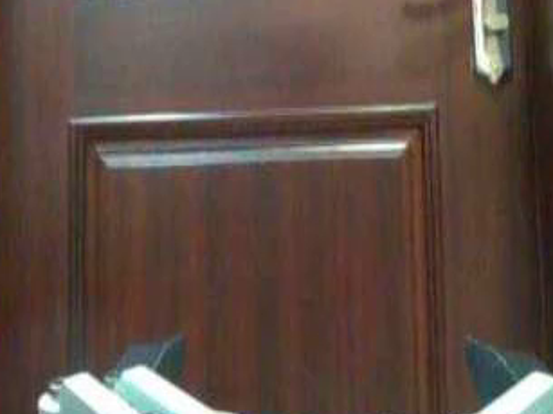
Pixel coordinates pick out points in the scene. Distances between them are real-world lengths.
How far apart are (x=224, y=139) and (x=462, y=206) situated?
0.290 meters

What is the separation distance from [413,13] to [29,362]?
55.4 cm

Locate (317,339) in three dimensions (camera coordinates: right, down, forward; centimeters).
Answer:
(4.9, 11.5, 69.3)

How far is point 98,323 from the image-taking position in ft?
2.309

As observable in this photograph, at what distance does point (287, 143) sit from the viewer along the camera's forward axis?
0.700m

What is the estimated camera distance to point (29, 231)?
70.7 cm

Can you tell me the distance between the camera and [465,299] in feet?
2.241

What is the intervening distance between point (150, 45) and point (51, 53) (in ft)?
0.399

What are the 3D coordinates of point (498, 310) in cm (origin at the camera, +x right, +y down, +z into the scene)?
(26.0, 9.0, 68.0)

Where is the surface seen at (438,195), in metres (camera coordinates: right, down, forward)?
(0.193, -0.011, 0.689)

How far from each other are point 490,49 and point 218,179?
347mm

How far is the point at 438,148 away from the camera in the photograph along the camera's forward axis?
69.0 cm

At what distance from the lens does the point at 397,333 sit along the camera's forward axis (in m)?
0.688

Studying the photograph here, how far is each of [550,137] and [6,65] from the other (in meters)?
0.647

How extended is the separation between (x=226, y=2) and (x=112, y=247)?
0.261 meters

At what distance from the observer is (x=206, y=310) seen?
2.296 ft

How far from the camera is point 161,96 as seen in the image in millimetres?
708

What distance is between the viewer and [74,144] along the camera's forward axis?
71.0cm
